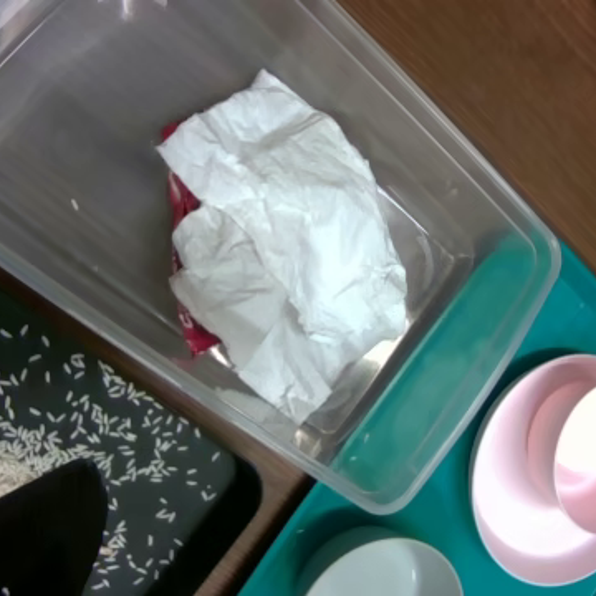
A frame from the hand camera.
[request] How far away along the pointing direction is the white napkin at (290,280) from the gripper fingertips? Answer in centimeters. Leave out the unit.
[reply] 20.8
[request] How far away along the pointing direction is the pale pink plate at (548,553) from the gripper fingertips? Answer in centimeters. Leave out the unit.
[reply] 23.5
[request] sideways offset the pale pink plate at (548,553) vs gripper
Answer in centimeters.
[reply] 15.3 to the right
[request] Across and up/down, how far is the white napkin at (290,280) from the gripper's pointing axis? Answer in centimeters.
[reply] 4.2 to the left, then 5.2 down
